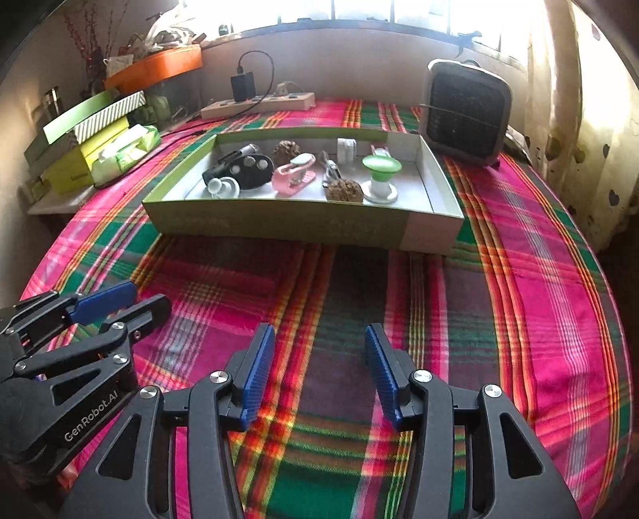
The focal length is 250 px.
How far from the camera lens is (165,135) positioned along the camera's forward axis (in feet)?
1.349

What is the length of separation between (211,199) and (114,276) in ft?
0.394

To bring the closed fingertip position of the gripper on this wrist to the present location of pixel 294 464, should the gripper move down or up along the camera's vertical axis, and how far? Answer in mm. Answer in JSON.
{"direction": "down", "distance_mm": 54}

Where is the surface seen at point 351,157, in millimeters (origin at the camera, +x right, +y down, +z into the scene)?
(34, -111, 228)

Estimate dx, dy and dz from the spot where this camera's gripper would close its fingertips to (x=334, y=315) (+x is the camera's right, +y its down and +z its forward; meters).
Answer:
(0.008, -0.009, 0.008)

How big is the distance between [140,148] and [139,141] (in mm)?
16

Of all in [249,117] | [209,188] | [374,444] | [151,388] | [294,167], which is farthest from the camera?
[249,117]

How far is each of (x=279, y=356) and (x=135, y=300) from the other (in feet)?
0.390

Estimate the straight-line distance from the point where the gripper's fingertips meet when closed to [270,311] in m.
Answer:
0.032

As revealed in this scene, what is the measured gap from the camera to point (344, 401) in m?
0.106

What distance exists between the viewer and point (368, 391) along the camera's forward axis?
109mm

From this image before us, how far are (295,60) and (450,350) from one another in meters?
0.662

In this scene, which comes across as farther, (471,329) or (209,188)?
(209,188)

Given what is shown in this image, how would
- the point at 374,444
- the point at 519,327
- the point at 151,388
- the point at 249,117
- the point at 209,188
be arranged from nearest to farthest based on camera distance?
the point at 151,388, the point at 374,444, the point at 519,327, the point at 209,188, the point at 249,117

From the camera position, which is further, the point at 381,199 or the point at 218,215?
the point at 381,199

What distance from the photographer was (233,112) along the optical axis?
0.432 metres

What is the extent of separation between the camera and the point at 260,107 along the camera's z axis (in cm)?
41.7

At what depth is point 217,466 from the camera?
1.59 inches

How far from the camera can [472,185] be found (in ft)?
0.739

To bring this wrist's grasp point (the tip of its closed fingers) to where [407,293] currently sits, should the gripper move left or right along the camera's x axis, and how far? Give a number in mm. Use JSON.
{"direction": "right", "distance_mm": 54}

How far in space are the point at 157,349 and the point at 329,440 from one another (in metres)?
0.113

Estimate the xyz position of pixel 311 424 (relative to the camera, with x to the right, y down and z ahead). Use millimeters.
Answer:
(-3, 74, 99)

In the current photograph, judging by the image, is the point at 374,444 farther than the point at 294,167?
No

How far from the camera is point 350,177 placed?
8.90 inches

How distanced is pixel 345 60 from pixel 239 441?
2.215 feet

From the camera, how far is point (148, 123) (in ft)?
1.469

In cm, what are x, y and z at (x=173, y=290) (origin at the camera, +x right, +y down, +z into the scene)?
(-10.1, 1.6, 15.1)
